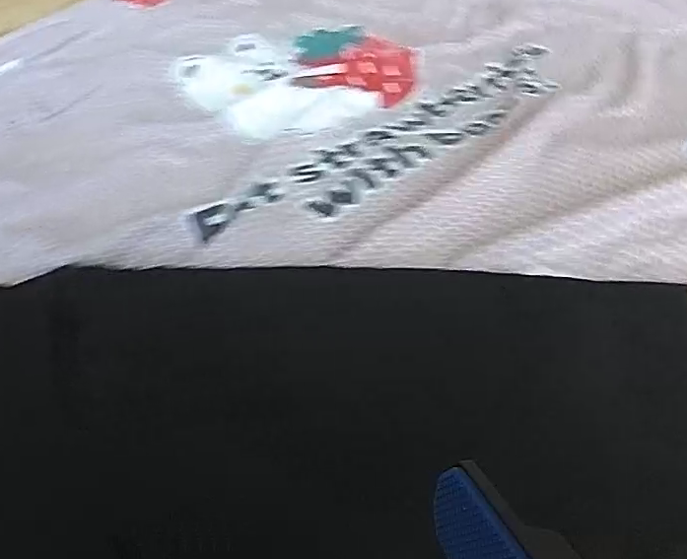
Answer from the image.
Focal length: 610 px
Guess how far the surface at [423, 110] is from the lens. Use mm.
~343 millimeters
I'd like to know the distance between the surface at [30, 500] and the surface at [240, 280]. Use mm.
~125 millimeters
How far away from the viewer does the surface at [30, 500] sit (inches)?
~7.3 inches
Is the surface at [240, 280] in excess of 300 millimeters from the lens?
No
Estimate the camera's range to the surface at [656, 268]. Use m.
~0.248 meters
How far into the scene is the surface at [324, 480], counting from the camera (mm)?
~191 millimeters
